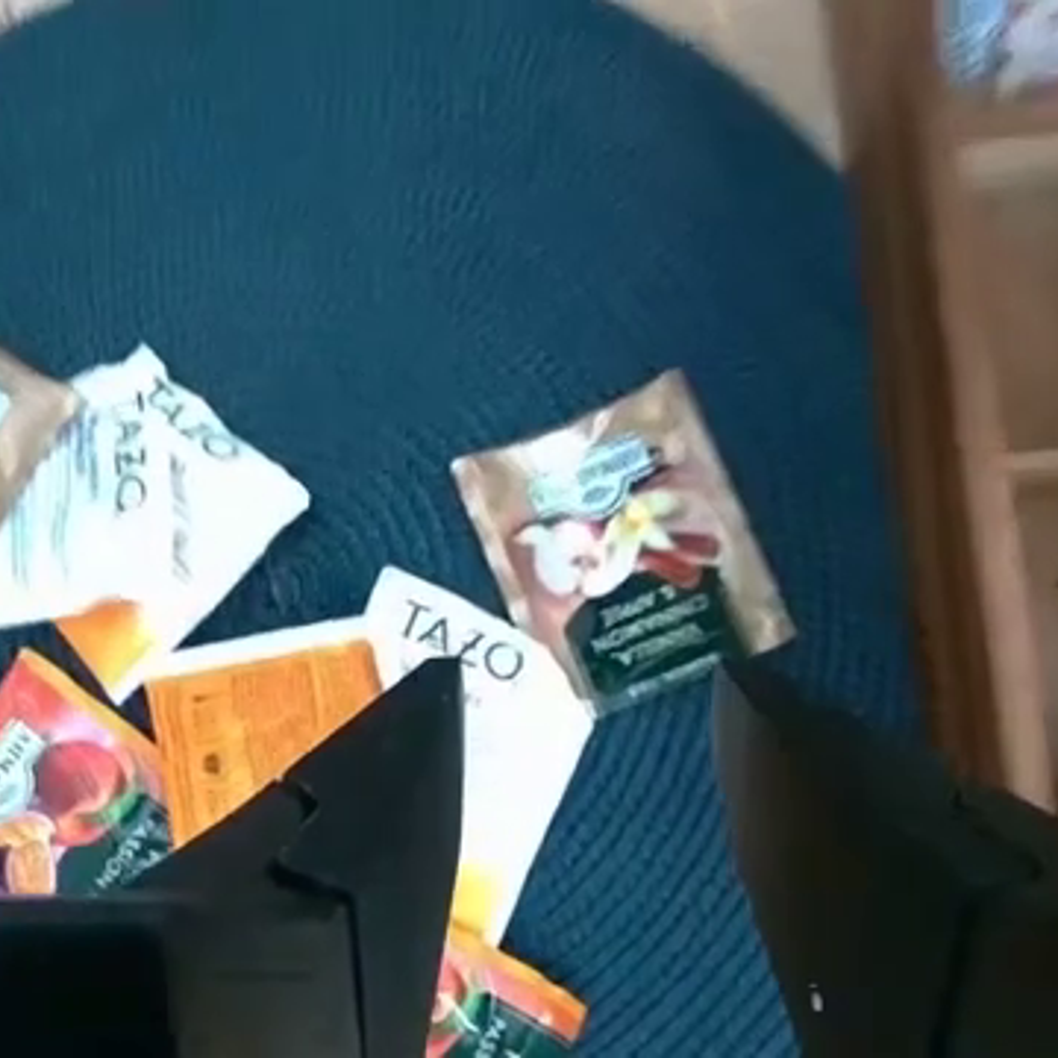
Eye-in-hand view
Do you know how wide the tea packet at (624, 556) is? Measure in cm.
6.7 cm
